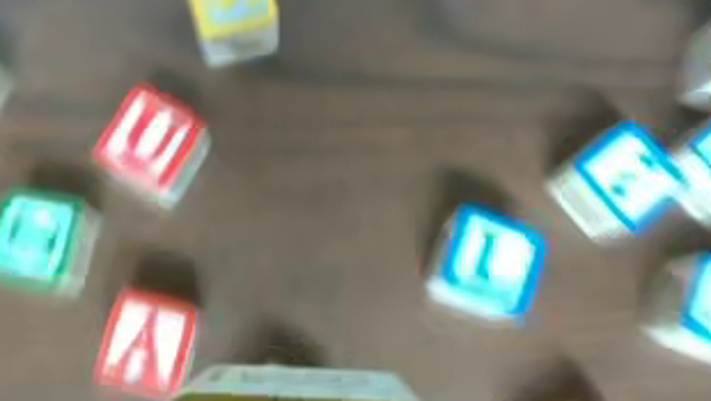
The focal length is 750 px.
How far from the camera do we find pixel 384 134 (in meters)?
0.31

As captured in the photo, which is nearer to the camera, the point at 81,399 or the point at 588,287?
the point at 81,399

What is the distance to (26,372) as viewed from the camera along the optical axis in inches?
10.67

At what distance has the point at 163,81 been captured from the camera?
0.987 ft

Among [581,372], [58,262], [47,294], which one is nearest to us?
[58,262]

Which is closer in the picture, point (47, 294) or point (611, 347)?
point (47, 294)

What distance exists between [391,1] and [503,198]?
9.4cm

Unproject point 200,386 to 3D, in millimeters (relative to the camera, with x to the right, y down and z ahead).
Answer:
(-18, 22, 85)

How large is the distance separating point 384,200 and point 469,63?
0.07m

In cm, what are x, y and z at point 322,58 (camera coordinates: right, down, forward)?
(-1.5, -5.8, 31.1)

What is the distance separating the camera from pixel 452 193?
306mm

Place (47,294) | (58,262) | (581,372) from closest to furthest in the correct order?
1. (58,262)
2. (47,294)
3. (581,372)

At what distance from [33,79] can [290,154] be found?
0.11 meters

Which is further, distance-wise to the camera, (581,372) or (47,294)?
(581,372)

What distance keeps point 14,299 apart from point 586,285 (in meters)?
0.23

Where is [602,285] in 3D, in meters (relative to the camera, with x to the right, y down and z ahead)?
(0.096, 0.034, 0.306)

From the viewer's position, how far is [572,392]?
296mm

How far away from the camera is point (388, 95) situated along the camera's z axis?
1.021 ft

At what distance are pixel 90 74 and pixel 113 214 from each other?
0.195 feet

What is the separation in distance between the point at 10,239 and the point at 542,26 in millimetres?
229

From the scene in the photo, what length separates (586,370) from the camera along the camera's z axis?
29.8cm

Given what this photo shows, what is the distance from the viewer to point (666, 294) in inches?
11.64

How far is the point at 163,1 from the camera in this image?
308mm
